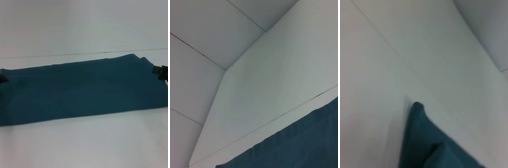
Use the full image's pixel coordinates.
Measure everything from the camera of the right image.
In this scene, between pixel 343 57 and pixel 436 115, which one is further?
pixel 436 115

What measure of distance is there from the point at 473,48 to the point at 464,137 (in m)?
0.451

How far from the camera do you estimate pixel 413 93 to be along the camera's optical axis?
0.989ft

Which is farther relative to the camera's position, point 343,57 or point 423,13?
point 423,13

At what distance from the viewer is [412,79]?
0.316 metres

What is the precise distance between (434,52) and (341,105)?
275 millimetres

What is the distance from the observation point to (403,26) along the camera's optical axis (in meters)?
0.371

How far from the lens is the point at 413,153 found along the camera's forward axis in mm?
238

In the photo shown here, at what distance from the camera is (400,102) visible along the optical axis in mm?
267

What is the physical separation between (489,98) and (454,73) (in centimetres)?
18.6

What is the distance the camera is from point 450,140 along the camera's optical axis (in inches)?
12.42

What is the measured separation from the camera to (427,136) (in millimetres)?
270

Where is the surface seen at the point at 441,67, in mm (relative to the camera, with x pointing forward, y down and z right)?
(429, -33, 35)

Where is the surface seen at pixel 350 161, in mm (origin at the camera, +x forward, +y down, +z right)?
(173, 64, -60)

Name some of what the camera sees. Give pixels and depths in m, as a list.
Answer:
- shirt [423,140]: 0.261 m

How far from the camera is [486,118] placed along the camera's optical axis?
0.510 metres

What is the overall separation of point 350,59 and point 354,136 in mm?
86

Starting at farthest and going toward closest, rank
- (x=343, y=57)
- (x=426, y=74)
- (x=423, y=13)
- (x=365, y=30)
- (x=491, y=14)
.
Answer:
(x=491, y=14), (x=423, y=13), (x=426, y=74), (x=365, y=30), (x=343, y=57)
